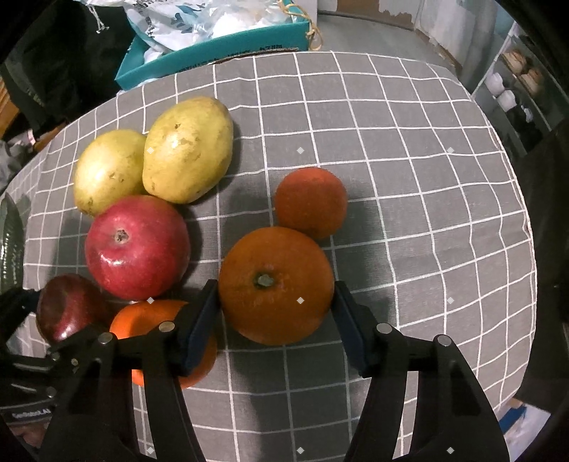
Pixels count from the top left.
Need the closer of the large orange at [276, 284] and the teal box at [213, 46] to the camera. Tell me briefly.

It looks like the large orange is nearer.

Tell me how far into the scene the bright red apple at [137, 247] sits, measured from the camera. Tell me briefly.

About 0.100 m.

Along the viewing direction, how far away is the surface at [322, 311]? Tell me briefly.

The surface at [322, 311] sits about 0.098 m away.

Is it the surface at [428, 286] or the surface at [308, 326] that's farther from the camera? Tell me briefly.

The surface at [428, 286] is further away.

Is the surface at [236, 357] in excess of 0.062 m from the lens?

yes

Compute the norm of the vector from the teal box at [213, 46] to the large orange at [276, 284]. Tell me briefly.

My estimate is 0.363 m.

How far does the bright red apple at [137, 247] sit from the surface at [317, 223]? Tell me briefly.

approx 0.099 m

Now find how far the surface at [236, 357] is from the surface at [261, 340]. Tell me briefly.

About 0.048 m.

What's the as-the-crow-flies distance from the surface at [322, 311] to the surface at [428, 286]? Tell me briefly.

That's roughly 0.092 m.

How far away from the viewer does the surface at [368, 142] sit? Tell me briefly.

0.161 m or so.

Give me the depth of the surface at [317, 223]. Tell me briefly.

Depth: 0.119 m.

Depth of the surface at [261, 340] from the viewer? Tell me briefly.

Its depth is about 0.099 m.

